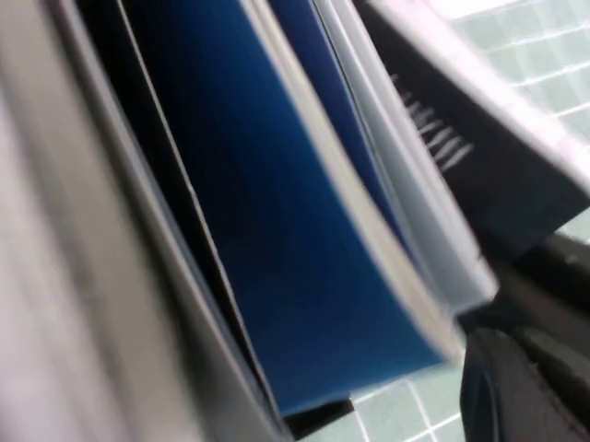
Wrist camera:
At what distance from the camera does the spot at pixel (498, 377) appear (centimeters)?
about 9.3 centimeters
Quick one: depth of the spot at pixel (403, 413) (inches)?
about 16.9 inches
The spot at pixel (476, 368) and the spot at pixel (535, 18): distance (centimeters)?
about 61.6 centimeters
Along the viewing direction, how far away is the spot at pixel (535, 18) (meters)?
about 0.621 meters
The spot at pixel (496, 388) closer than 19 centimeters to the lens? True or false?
true
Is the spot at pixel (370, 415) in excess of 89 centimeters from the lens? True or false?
false
